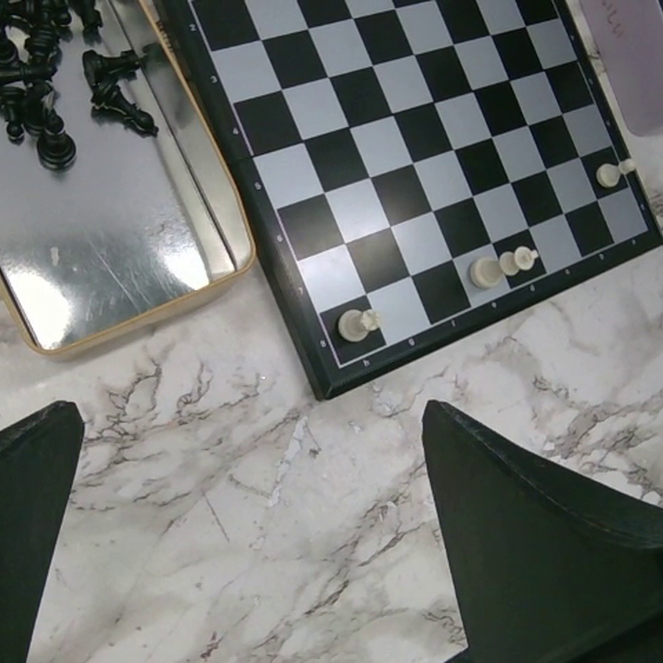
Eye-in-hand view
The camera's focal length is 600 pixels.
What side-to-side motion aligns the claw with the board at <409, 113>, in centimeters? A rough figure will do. right: 9 centimeters
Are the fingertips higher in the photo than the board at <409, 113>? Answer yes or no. no
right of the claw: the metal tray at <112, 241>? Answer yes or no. no
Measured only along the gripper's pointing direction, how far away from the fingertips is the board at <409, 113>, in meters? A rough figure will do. 0.26 meters
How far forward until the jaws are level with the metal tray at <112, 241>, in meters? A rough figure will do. 0.17 meters
